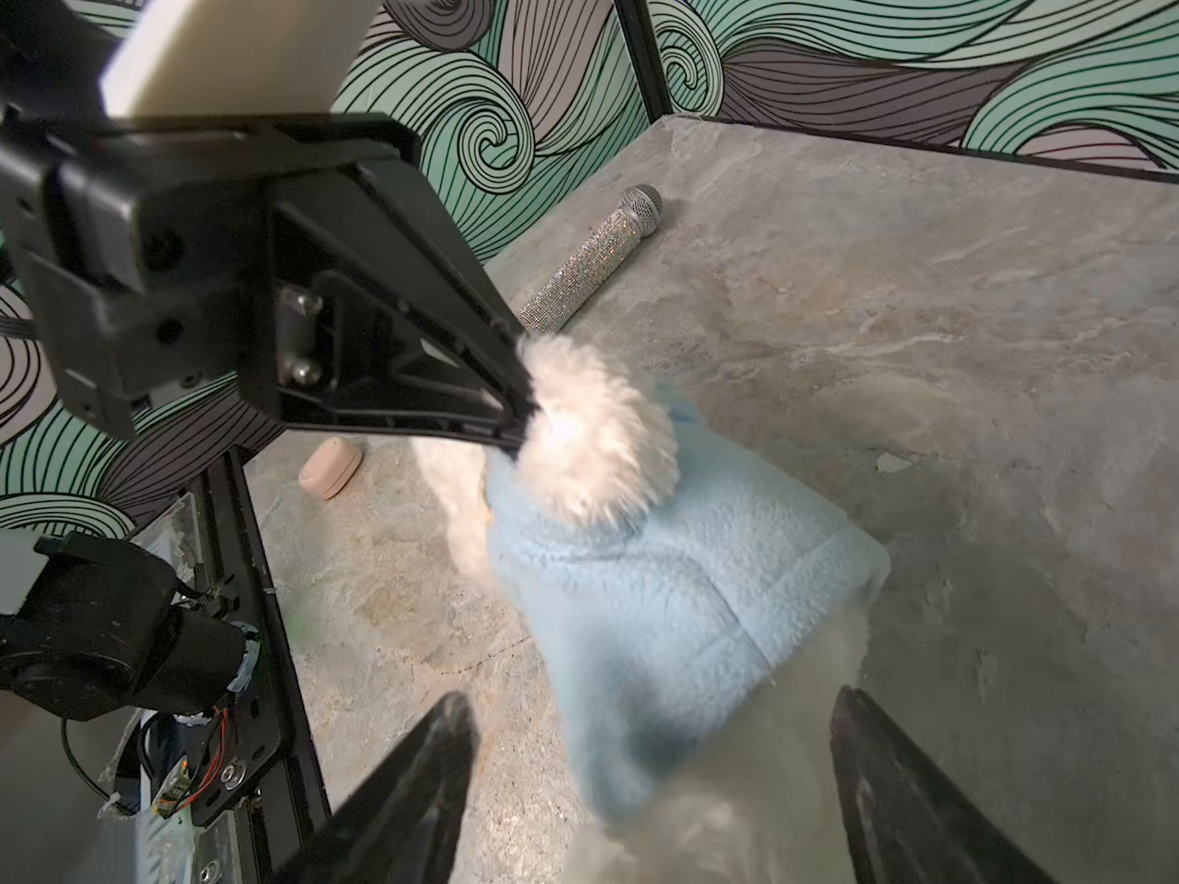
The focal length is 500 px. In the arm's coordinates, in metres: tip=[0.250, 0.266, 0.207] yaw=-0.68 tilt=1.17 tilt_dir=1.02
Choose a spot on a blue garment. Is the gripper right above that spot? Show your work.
Blue garment: pixel (671, 597)
Spot straight below the gripper: (766, 811)
Offset right in the picture ≈ 0.004 m
Offset up in the picture ≈ 0.027 m
Picture right, in the arm's axes = (cos(yaw), sin(yaw)) = (cos(-0.68), sin(-0.68)) = (0.778, -0.629)
Picture up, in the arm's axes = (-sin(yaw), cos(yaw)) = (0.629, 0.778)
Move = offset right × picture right + offset up × picture up = 0.004 × (0.778, -0.629) + 0.027 × (0.629, 0.778) = (0.020, 0.018) m
Goal = tip + move = (0.250, 0.266) + (0.020, 0.018) = (0.270, 0.284) m
Distance to move = √(0.020² + 0.018²) = 0.027 m
Lined up (within 0.02 m)? 0.027 ≥ 0.02, so no
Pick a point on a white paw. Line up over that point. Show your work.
White paw: pixel (594, 448)
Spot straight below the gripper: (766, 811)
Offset right in the picture ≈ -0.007 m
Offset up in the picture ≈ 0.052 m
Picture right, in the arm's axes = (cos(yaw), sin(yaw)) = (cos(-0.68), sin(-0.68)) = (0.778, -0.629)
Picture up, in the arm's axes = (-sin(yaw), cos(yaw)) = (0.629, 0.778)
Move = offset right × picture right + offset up × picture up = -0.007 × (0.778, -0.629) + 0.052 × (0.629, 0.778) = (0.027, 0.045) m
Goal = tip + move = (0.250, 0.266) + (0.027, 0.045) = (0.277, 0.311) m
Distance to move = √(0.027² + 0.045²) = 0.052 m
Lined up to begin with (within 0.02 m)? 0.052 ≥ 0.02, so no
